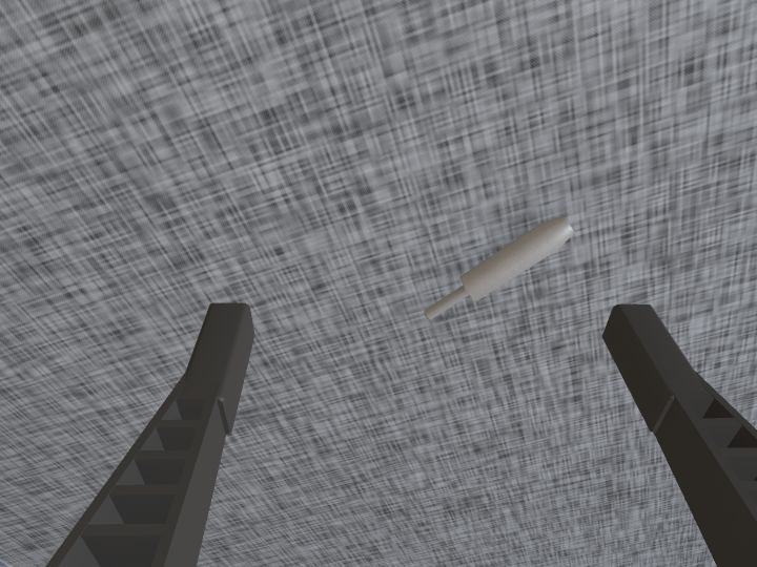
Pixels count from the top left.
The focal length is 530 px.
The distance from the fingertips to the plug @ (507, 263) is 4.3 centimetres.
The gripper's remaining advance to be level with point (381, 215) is 4.0 centimetres.
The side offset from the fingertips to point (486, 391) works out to 3.1 centimetres right.
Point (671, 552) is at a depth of 32.0 centimetres.
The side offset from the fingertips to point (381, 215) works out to 1.2 centimetres left.
